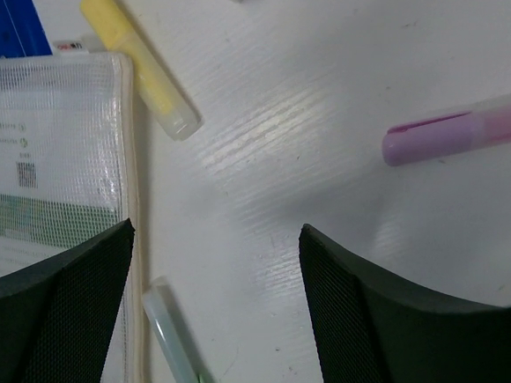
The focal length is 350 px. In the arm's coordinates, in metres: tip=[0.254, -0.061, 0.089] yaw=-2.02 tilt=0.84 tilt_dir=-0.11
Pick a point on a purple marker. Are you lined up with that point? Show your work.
Purple marker: at (449, 136)
Going straight down, the gripper lands at: (263, 201)
Gap right in the image ≈ 0.101 m
Gap up in the image ≈ 0.042 m
Image right, in the arm's axes = (cos(yaw), sin(yaw)) = (cos(-2.02), sin(-2.02)) = (-0.434, -0.901)
Image up, in the arm's axes = (-sin(yaw), cos(yaw)) = (0.901, -0.434)
Move = gap right · image right + gap up · image up = 0.101 · (-0.434, -0.901) + 0.042 · (0.901, -0.434) = (-0.006, -0.109) m
Goal = tip + move = (0.254, -0.061) + (-0.006, -0.109) = (0.248, -0.170) m
Length of the move = √((-0.006)² + (-0.109)²) = 0.109 m
Lined up (within 0.02 m)? 0.109 ≥ 0.02, so no
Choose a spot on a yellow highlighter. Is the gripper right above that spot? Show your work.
Yellow highlighter: at (139, 64)
Going straight down, the gripper lands at: (263, 201)
Gap right in the image ≈ -0.081 m
Gap up in the image ≈ 0.089 m
Image right, in the arm's axes = (cos(yaw), sin(yaw)) = (cos(-2.02), sin(-2.02)) = (-0.434, -0.901)
Image up, in the arm's axes = (-sin(yaw), cos(yaw)) = (0.901, -0.434)
Move = gap right · image right + gap up · image up = -0.081 · (-0.434, -0.901) + 0.089 · (0.901, -0.434) = (0.115, 0.034) m
Goal = tip + move = (0.254, -0.061) + (0.115, 0.034) = (0.369, -0.027) m
Length of the move = √(0.115² + 0.034²) = 0.120 m
Lined up (within 0.02 m)? 0.120 ≥ 0.02, so no
